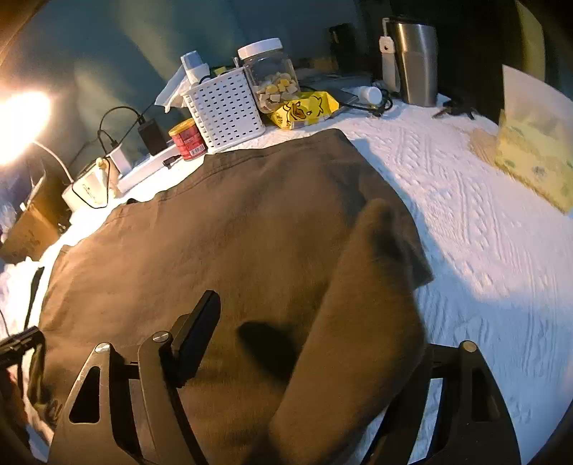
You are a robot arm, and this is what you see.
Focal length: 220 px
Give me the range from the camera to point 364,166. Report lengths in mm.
~182 mm
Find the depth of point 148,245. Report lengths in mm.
~200 mm
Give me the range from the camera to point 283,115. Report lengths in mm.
~281 mm
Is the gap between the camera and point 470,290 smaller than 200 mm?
Yes
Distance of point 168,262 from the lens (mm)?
~181 mm
